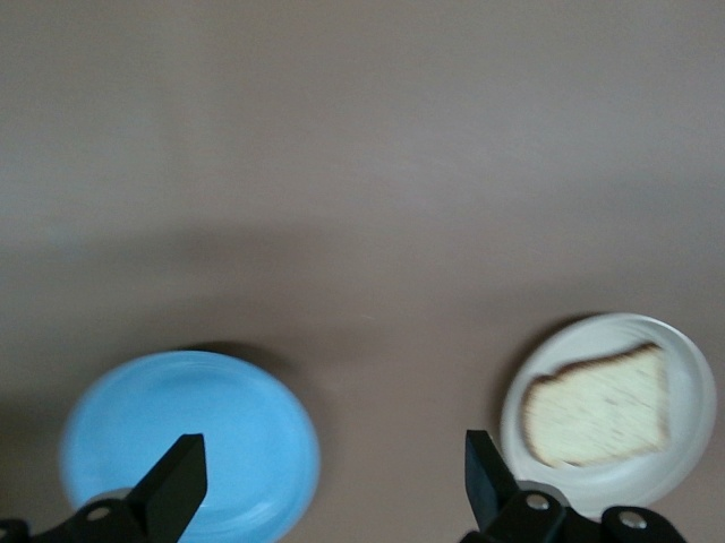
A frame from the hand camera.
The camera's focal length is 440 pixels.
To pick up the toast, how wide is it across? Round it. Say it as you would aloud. fourteen centimetres
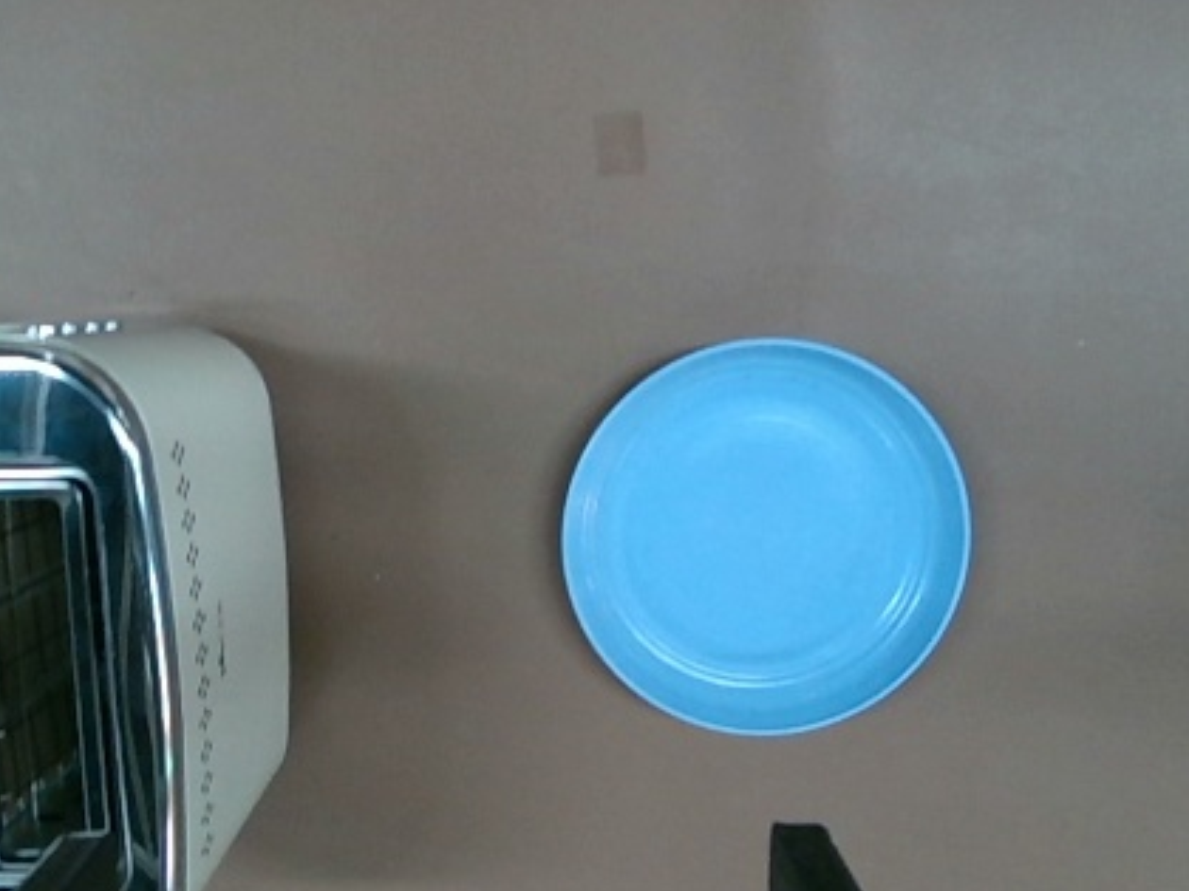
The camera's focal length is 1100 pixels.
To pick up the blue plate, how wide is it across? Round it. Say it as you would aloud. twenty centimetres
